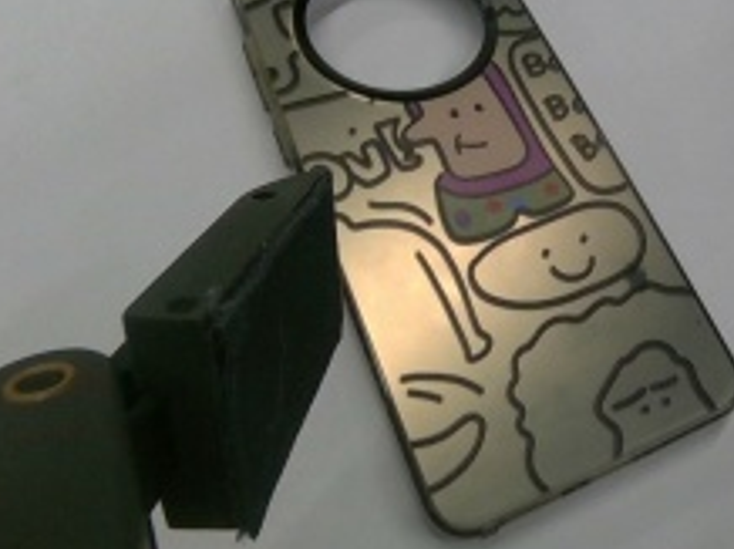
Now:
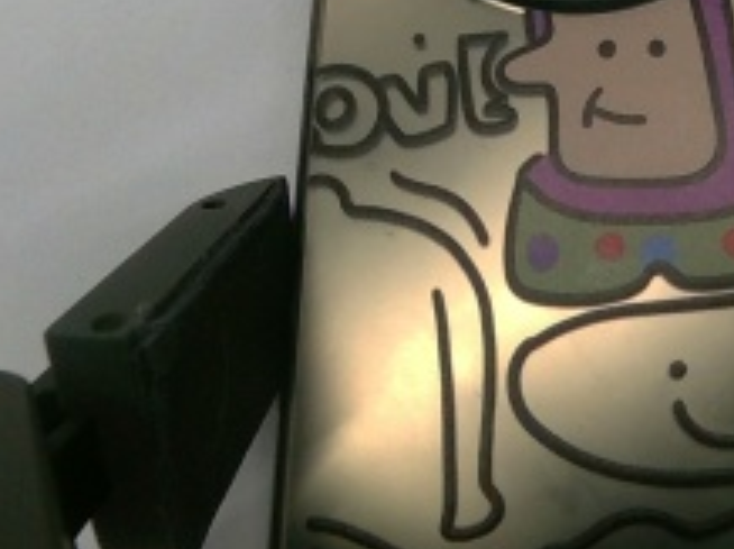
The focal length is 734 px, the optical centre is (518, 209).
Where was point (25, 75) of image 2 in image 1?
[97, 169]
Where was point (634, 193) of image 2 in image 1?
[490, 179]
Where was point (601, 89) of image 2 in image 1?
[459, 134]
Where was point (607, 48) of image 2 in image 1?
[454, 113]
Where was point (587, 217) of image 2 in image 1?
[468, 194]
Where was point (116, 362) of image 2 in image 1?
on the gripper
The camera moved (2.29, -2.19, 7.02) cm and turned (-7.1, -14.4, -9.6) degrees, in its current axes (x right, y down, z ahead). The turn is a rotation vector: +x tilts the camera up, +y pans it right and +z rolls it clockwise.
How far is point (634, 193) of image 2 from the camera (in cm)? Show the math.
Match in image 1: (490, 179)
Lens distortion: small
Without the rotation = (490, 179) rotated by (7.1, 14.4, 9.6) degrees = (691, 97)
Parallax in y = 97 - 193 = -96 px
Pixels from centre = 97 - 209 = -112 px
Depth = (focal length * move down - pixels from centre * move ahead) / parallax = (734 * (-2.19) - (-112) * 7.02) / (-96) = (-1607.46 - (-786.24)) / (-96) = -821.22 / (-96) = 8.6 cm
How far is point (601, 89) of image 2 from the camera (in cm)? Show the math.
Match in image 1: (459, 134)
Lens distortion: small
Without the rotation = (459, 134) rotated by (7.1, 14.4, 9.6) degrees = (667, 45)
Parallax in x = 667 - 601 = 66 px
Pixels from centre = 667 - 518 = 149 px
Depth = (focal length * move right - pixels from centre * move ahead) / parallax = (734 * 2.29 - 149 * 7.02) / 66 = (1680.86 - 1045.98) / 66 = 634.88 / 66 = 9.6 cm
